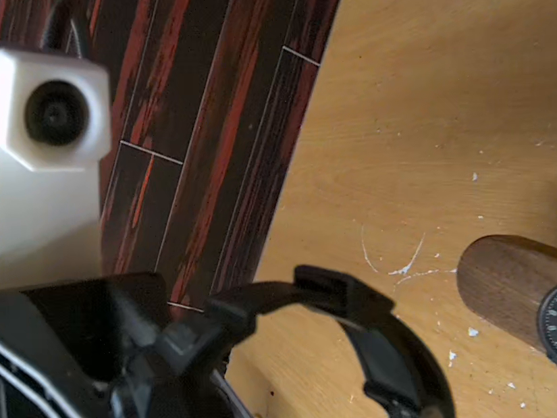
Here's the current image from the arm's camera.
Query: which of the spot at [149, 184] and the spot at [448, 263] does the camera see from farther away
Result: That's the spot at [149, 184].
Query: Could you estimate how far the spot at [177, 194] is from the camera in cm?
Result: Somewhere near 78.0 cm.
Query: Which is nearer to us in this shot, the spot at [164, 211] or the spot at [365, 332]?
Result: It's the spot at [365, 332].
Query: What's the depth of the spot at [464, 312] in this frame in cm?
Result: Depth: 41.3 cm.
Query: Determine the distance from the spot at [448, 263] to the spot at [365, 332]. Use cm.
Result: ~34.8 cm
